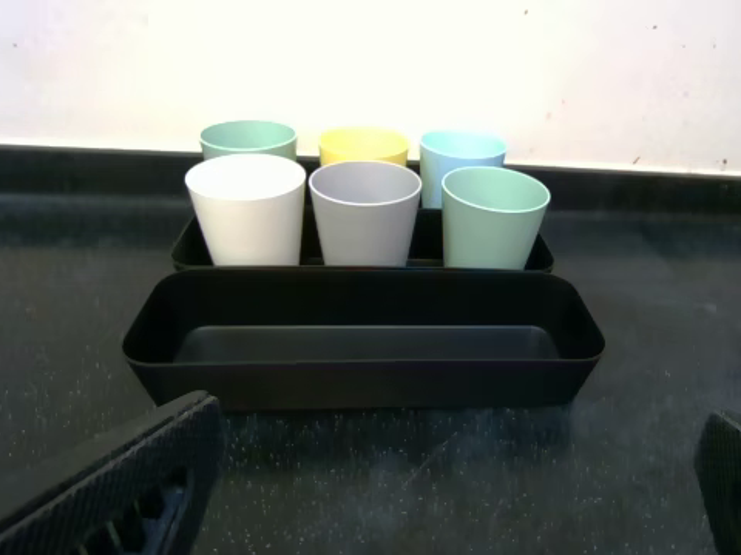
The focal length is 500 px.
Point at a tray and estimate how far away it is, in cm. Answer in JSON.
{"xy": [284, 339], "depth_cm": 34.2}
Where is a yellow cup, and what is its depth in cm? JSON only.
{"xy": [368, 141], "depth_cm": 46.4}
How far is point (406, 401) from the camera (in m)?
0.30
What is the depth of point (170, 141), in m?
0.50
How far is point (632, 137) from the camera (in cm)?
55.1
